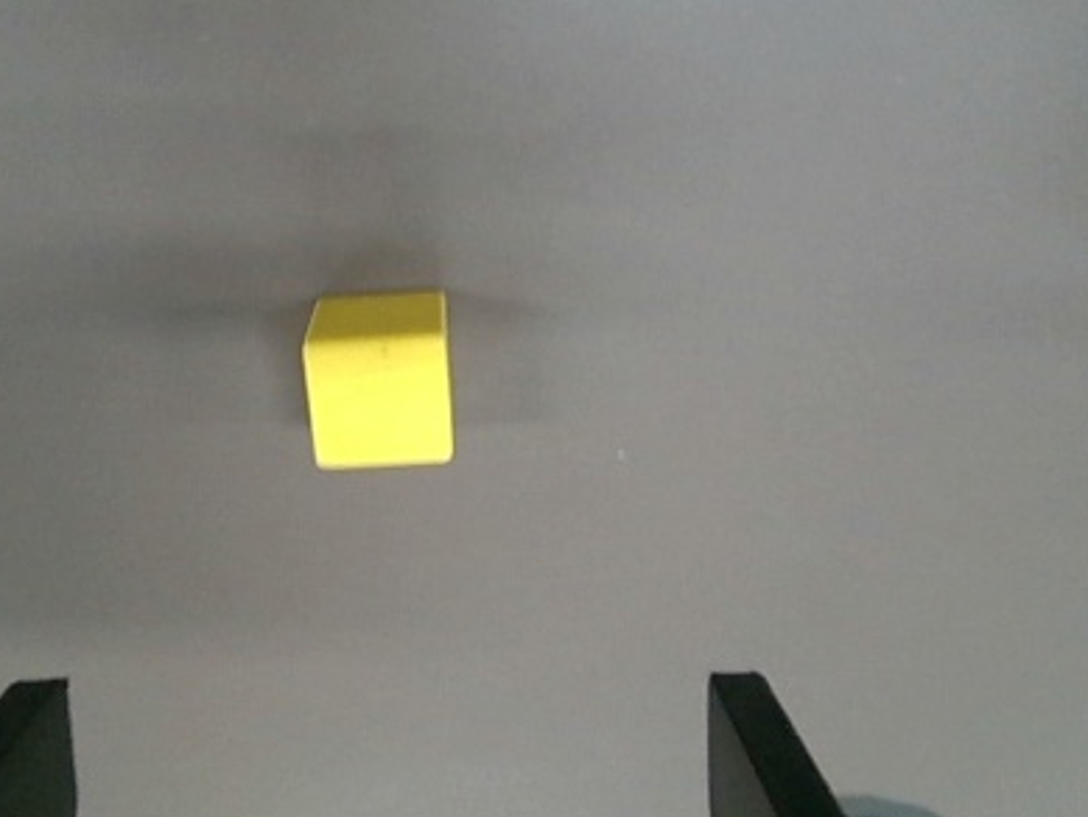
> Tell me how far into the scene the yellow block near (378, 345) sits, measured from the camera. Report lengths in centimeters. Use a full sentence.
The distance from the camera to the yellow block near (378, 345) is 37.7 centimeters.
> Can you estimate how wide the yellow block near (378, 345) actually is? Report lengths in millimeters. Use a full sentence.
The real width of the yellow block near (378, 345) is roughly 52 millimeters.
